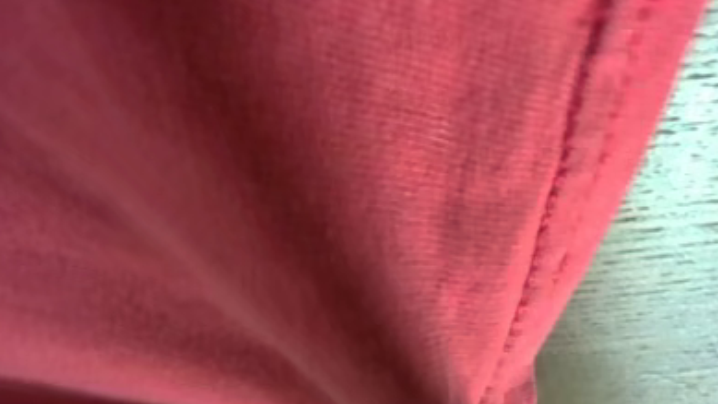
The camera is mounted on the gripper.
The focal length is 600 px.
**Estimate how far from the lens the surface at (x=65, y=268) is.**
Roughly 4.2 inches

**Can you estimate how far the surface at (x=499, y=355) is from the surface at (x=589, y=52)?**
Roughly 2.3 inches

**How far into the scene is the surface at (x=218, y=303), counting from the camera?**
Roughly 4.3 inches

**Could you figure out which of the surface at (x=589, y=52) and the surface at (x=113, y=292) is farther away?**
The surface at (x=113, y=292)

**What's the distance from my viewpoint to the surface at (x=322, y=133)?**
Roughly 3.3 inches

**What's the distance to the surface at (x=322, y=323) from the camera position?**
Roughly 4.1 inches

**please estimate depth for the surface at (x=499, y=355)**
Roughly 4.2 inches

